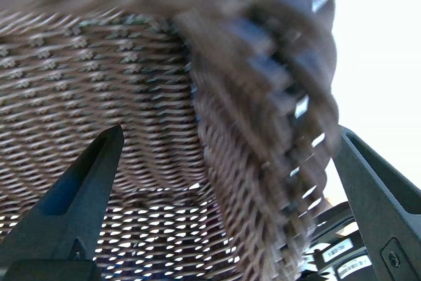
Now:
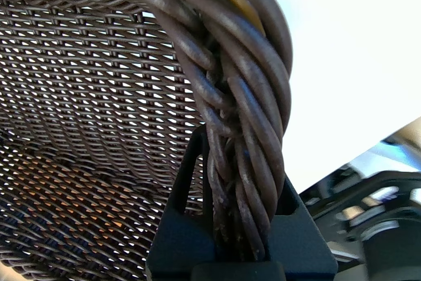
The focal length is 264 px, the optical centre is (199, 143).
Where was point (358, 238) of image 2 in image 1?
[335, 273]
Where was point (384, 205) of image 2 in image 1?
[352, 235]
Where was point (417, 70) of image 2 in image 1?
[368, 101]
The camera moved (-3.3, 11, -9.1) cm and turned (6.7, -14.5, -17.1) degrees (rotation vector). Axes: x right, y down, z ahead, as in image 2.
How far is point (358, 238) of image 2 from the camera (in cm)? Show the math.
In image 1: (335, 273)
Lens distortion: small
Corrected for the turn = (335, 273) rotated by (-6.7, 14.5, 17.1) degrees = (385, 398)
Parallax in y = 398 − 238 = 160 px
Pixels from centre = 398 − 143 = 255 px
Depth = (focal length × move down − pixels from centre × move ahead) ÷ parallax = (264 × 11 − 255 × (-9.1)) ÷ 160 = (2904 − (-2320.5)) ÷ 160 = 5224.5 ÷ 160 = 32.7 cm
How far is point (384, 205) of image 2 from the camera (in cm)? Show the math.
In image 1: (352, 235)
Lens distortion: small
Corrected for the turn = (352, 235) rotated by (-6.7, 14.5, 17.1) degrees = (421, 359)
Parallax in y = 359 − 205 = 154 px
Pixels from centre = 359 − 143 = 216 px
Depth = (focal length × move down − pixels from centre × move ahead) ÷ parallax = (264 × 11 − 216 × (-9.1)) ÷ 154 = (2904 − (-1965.6)) ÷ 154 = 4869.6 ÷ 154 = 31.6 cm
